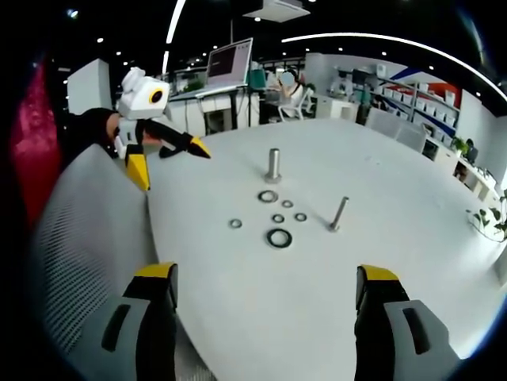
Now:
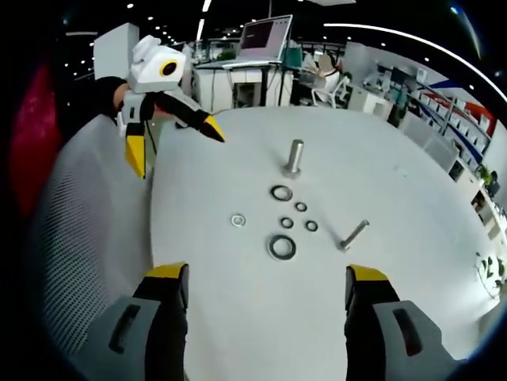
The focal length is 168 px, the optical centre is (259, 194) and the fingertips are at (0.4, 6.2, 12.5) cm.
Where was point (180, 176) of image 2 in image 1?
[175, 193]
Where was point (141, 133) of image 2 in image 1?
[141, 152]
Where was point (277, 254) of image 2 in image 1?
[276, 244]
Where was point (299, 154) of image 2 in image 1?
[277, 161]
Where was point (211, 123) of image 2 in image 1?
[197, 143]
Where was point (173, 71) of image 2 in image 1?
[160, 99]
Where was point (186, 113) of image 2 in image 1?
[173, 136]
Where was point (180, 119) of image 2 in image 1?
[168, 142]
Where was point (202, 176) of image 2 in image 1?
[195, 191]
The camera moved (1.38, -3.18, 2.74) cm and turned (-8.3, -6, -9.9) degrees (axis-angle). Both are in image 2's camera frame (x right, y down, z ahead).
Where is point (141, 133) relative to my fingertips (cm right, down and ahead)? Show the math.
Same point in image 1: (141, 152)
Lens distortion: too large to triangulate
Estimated depth ≈ 14.5 cm
Right of the camera ≈ -13.2 cm
Down from the camera ≈ -6.7 cm
Offset = (right, down, depth) - fingertips = (-13.2, -6.7, 14.5) - (0.4, 6.2, 12.5) = (-13.6, -12.9, 2.0) cm
Is that point where the fingertips would close? no
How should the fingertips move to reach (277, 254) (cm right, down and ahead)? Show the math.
Same point in image 1: (276, 244)
Lens distortion: small
Without the rotation = (276, 244) rotated by (8.3, 6, 9.9) degrees = (286, 223)
Disparity in y = 223 - 254 = -31 px
Pixels from centre = 223 - 194 = 29 px
Depth = (focal length * move down - pixels from centre * move ahead) / disparity = (168 * (-3.18) - 29 * 2.74) / (-31) = (-534.24 - 79.46) / (-31) = -613.7 / (-31) = 19.8 cm
Right of the camera ≈ 2.3 cm
Down from the camera ≈ 7.4 cm
Offset = (right, down, depth) - fingertips = (2.3, 7.4, 19.8) - (0.4, 6.2, 12.5) = (1.9, 1.2, 7.3) cm
Is that point where the fingertips would close? no
